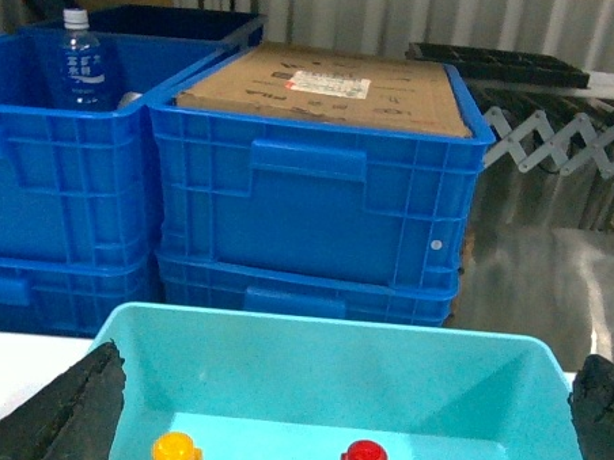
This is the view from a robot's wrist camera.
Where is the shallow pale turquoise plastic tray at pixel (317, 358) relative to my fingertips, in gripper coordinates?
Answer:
right by 0.2 centimetres, down by 21.1 centimetres, forward by 23.6 centimetres
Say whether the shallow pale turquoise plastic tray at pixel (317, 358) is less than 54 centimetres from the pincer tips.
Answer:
yes
